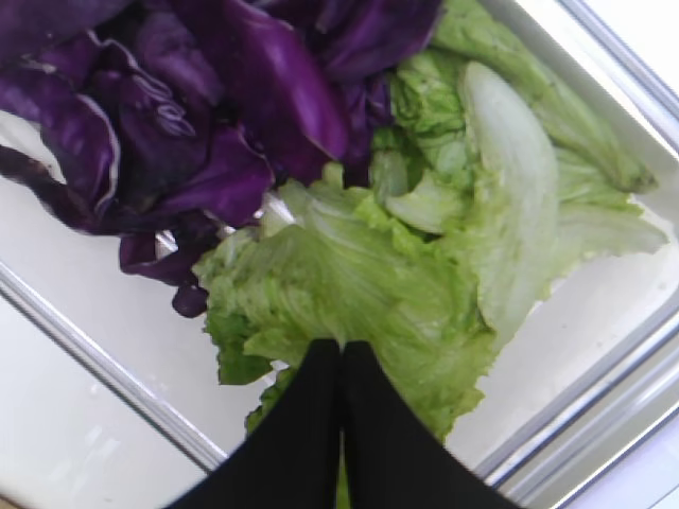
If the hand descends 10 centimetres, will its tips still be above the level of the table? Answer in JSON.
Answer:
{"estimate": false}
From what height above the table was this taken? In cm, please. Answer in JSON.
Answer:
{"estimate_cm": 16.6}
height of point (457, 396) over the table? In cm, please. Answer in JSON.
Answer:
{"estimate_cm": 4.2}
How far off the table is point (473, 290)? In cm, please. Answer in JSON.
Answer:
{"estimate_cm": 3.6}
